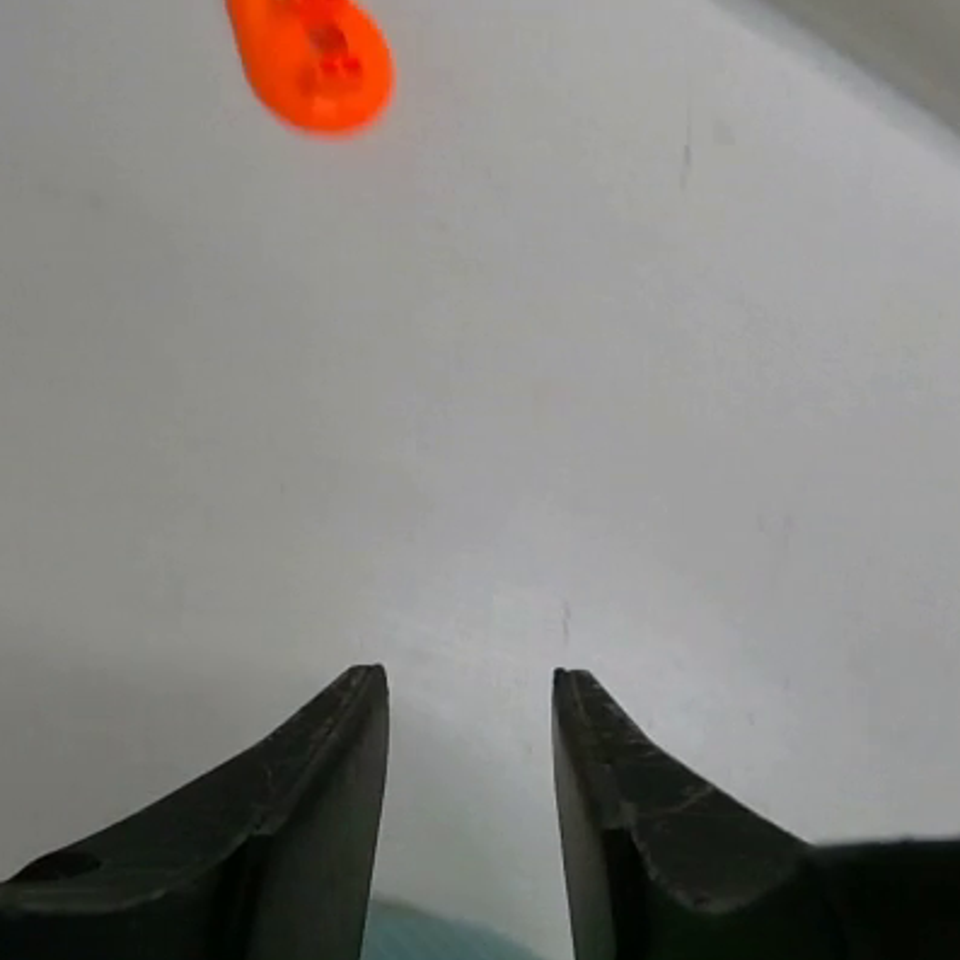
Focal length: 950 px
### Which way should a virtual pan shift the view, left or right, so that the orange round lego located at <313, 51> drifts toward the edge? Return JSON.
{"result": "right"}

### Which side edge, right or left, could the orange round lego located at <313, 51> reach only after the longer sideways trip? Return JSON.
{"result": "right"}

